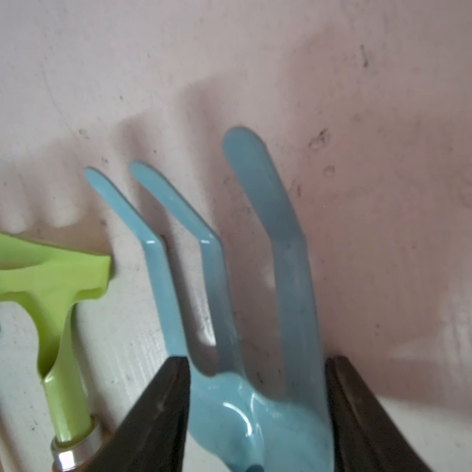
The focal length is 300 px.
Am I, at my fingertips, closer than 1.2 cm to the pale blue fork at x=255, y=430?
No.
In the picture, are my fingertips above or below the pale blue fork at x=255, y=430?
Above.
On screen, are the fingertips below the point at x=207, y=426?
No.
